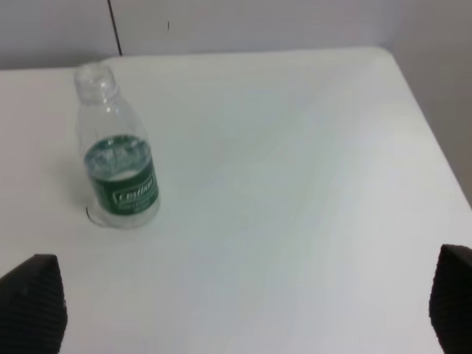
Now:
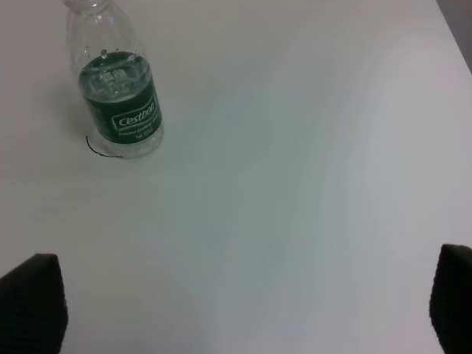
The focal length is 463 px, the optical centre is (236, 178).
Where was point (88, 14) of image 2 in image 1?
[98, 107]
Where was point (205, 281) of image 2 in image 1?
[195, 351]
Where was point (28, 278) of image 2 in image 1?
on the gripper
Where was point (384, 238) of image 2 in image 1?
[364, 310]
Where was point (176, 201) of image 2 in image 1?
[169, 271]
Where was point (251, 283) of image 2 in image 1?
[239, 353]
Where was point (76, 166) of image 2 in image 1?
[76, 237]
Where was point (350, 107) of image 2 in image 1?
[332, 184]
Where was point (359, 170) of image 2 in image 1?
[341, 243]
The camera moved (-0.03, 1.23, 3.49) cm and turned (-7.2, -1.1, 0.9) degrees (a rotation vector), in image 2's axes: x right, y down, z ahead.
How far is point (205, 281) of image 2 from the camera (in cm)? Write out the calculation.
Same point in image 1: (195, 351)
Lens distortion: small
Without the rotation = (195, 351) rotated by (7.2, 1.1, -0.9) degrees = (207, 288)
Disparity in y = 288 − 281 = 7 px, too small to triangulate
Estimated depth ≈ 36.4 cm
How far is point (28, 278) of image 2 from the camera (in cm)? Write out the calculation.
Same point in image 1: it moves with the camera, so can't triangulate
Estimated depth ≈ 10.1 cm
